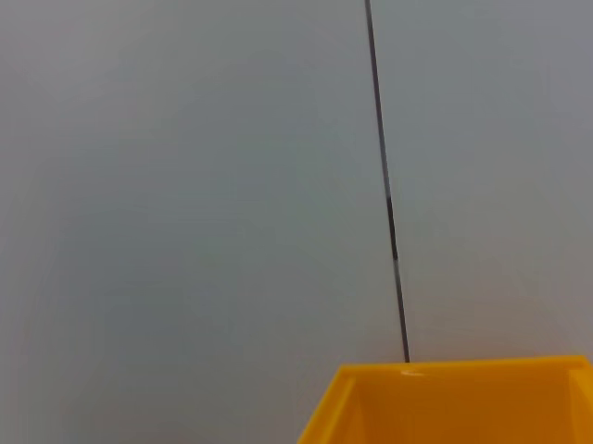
Operator: How far is the spot at column 176, row 170 from me, looking through this camera?
Robot: ~42.3 cm
Operator: depth from camera for the spot at column 212, row 176
Robot: ~42.0 cm
Operator: Has the spot at column 308, row 382 got more than 100 cm of space between it and the camera? (Y/N)
Robot: N
Operator: What's the distance from my viewpoint to the spot at column 476, row 289?
Robot: ~39.4 cm
